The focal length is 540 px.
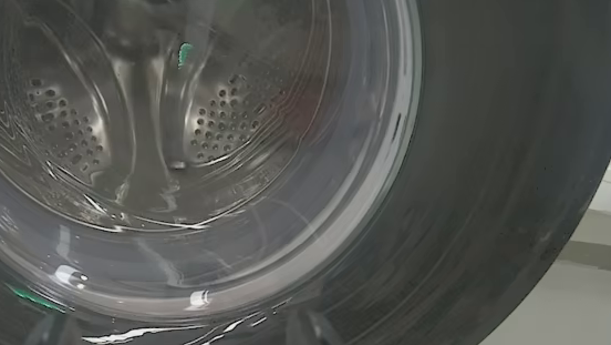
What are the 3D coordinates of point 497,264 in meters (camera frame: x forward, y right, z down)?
(0.358, 0.116, 0.058)

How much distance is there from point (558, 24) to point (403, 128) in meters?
0.097

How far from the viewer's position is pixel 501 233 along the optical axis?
356 mm

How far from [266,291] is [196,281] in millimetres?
55

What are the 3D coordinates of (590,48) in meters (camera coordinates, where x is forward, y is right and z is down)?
(0.309, 0.139, -0.061)

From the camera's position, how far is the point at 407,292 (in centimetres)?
38.4

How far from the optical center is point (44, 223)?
379 mm

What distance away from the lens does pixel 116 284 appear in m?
0.392

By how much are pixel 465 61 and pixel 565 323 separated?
107.5cm

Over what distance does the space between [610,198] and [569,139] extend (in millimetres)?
1552

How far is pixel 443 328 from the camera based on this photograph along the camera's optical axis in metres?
0.376

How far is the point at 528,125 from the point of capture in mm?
339

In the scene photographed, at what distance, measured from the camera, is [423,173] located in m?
0.373

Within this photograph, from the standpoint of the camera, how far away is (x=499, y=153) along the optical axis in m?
0.352

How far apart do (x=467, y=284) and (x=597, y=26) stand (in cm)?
16.1

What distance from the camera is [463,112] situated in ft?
1.170

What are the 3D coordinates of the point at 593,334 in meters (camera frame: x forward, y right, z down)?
(1.232, 0.596, 0.343)

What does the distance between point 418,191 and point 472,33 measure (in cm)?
9.9
